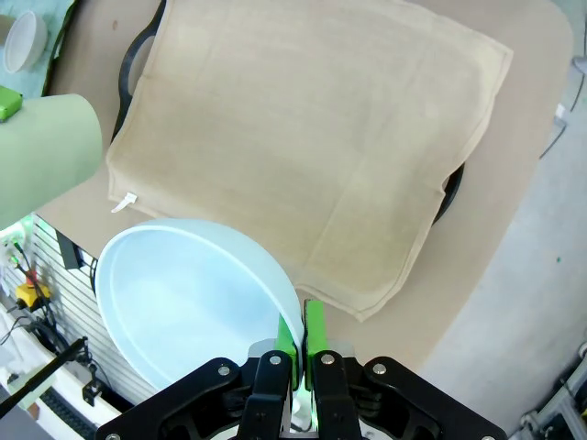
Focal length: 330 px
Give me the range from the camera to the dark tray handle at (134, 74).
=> It's about 0.382m away.
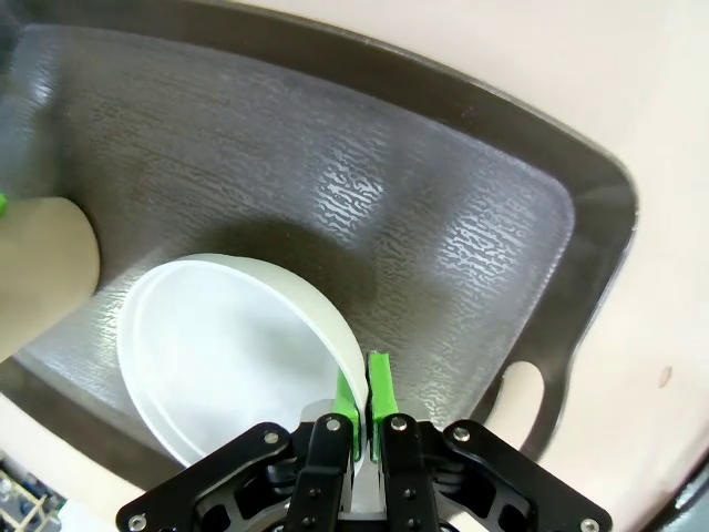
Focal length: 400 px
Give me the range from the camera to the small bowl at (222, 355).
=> It's about 0.171m away.
